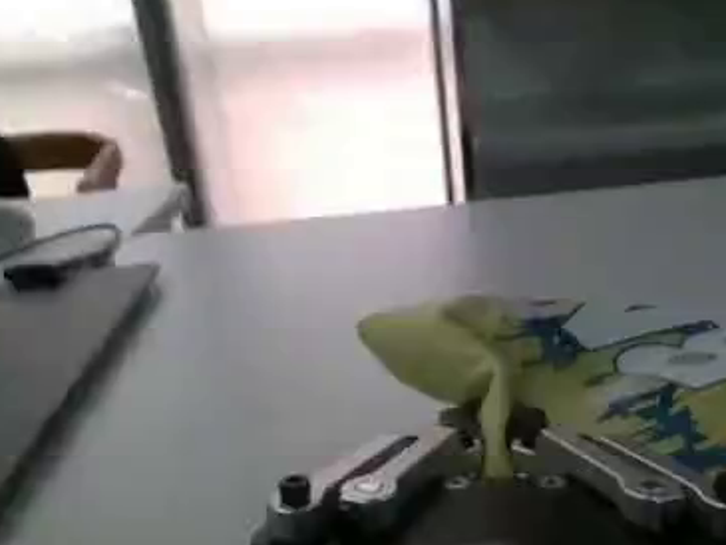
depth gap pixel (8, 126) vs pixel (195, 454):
152.3 cm
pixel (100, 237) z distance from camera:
64.2 cm
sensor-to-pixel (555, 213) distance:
54.7 cm
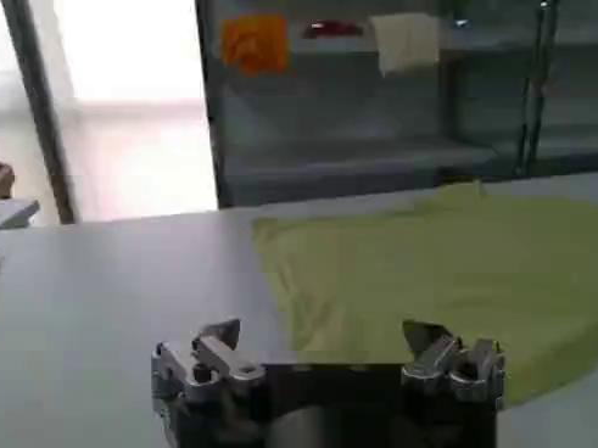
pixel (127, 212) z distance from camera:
180.5 cm
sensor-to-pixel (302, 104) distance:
154.5 cm
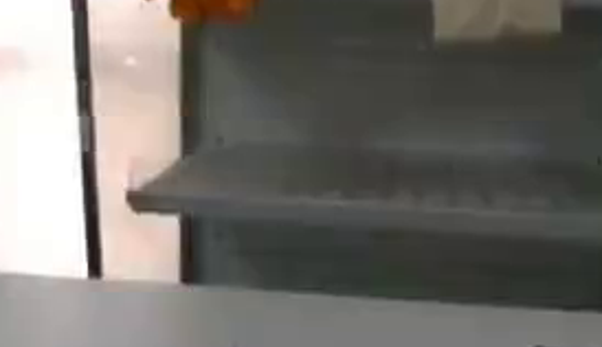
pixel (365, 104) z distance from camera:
151.1 cm
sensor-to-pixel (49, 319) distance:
58.8 cm
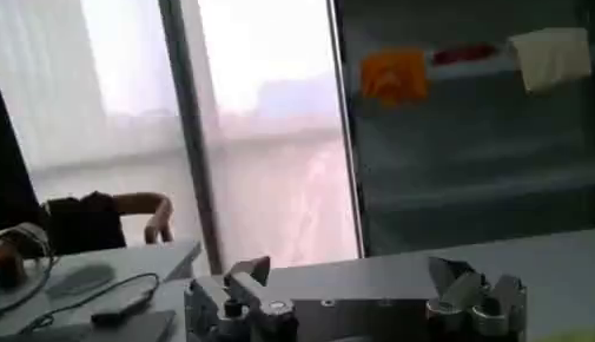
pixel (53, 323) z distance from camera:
56.0 cm
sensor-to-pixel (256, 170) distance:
179.8 cm
